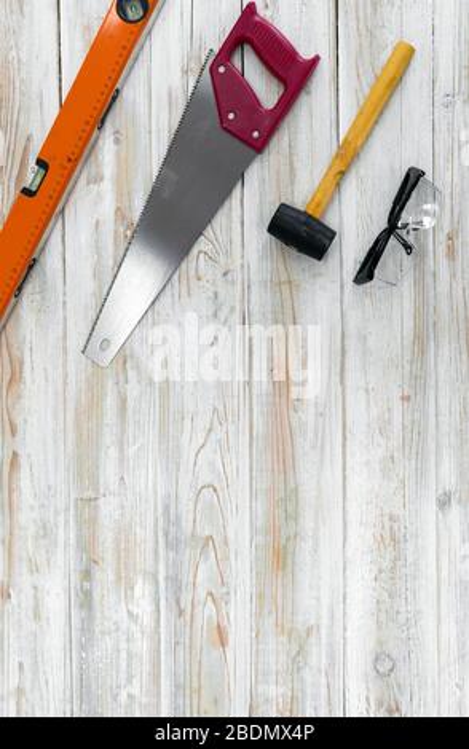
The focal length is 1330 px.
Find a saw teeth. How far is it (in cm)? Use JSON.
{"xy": [150, 193], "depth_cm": 177.3}
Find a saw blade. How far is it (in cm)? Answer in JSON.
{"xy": [171, 219], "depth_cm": 176.9}
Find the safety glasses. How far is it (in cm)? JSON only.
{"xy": [402, 231], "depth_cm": 176.7}
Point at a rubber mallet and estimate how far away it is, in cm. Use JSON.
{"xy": [346, 153], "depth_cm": 174.9}
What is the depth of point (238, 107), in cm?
174.2
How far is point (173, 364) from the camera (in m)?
1.802
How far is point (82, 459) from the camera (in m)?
1.816
